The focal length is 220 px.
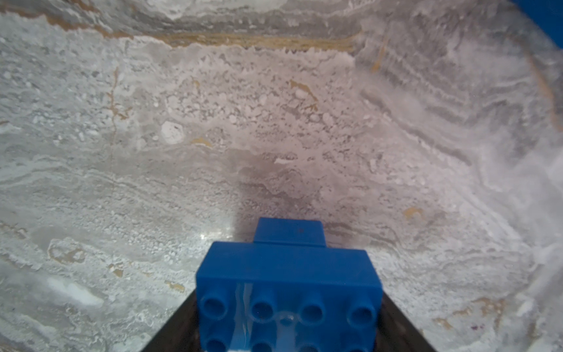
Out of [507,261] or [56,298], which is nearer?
[507,261]

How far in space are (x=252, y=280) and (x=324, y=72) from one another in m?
0.080

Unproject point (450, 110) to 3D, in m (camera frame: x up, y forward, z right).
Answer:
(0.027, 0.094, 0.073)

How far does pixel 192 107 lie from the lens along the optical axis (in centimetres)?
10.0

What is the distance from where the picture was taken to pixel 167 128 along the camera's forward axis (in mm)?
103

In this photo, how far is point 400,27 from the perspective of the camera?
0.086 m

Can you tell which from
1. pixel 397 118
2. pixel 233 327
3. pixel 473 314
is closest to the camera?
pixel 233 327

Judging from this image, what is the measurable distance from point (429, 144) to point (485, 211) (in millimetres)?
44

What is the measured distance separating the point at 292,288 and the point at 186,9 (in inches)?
4.24

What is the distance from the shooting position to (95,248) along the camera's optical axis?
0.125 metres

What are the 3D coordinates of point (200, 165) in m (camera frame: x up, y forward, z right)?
(0.005, 0.108, -0.039)

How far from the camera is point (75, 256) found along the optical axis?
12.8cm

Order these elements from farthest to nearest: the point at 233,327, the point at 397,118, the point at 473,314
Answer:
the point at 473,314
the point at 397,118
the point at 233,327

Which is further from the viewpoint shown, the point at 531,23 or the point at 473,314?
the point at 473,314

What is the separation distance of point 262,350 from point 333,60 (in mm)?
107

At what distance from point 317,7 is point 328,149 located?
54mm

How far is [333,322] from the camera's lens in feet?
0.252

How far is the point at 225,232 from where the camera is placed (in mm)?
118

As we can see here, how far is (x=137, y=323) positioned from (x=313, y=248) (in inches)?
5.01

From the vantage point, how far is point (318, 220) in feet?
0.370

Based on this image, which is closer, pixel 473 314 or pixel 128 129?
pixel 128 129

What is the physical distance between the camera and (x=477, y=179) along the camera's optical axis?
10.3cm

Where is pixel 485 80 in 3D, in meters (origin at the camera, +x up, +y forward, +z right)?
(0.037, 0.090, 0.085)
